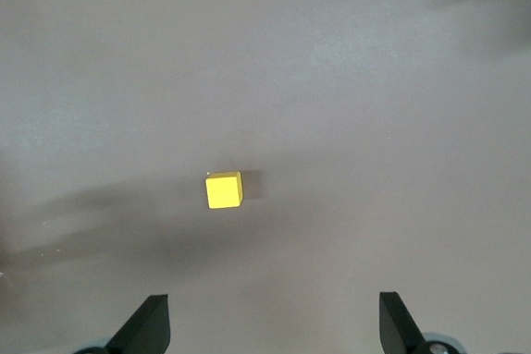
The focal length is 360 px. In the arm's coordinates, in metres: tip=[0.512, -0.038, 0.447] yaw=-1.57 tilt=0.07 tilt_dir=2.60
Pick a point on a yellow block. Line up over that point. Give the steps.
Yellow block: pixel (223, 186)
Spot straight below the gripper: (299, 157)
Offset right in the image: about -0.117 m
Offset up in the image: about -0.036 m
Image right, in the arm's axes = (cos(yaw), sin(yaw)) = (cos(-1.57), sin(-1.57)) = (0.001, -1.000)
Image up, in the arm's axes = (-sin(yaw), cos(yaw)) = (1.000, 0.001)
Move = offset right * image right + offset up * image up = -0.117 * (0.001, -1.000) + (-0.036) * (1.000, 0.001) = (-0.036, 0.117) m
New position = tip + move = (0.512, -0.038) + (-0.036, 0.117) = (0.476, 0.079) m
Distance to move = sqrt((-0.036)^2 + 0.117^2) = 0.122 m
Lined up before the move (within 0.02 m)? 0.122 >= 0.02, so no
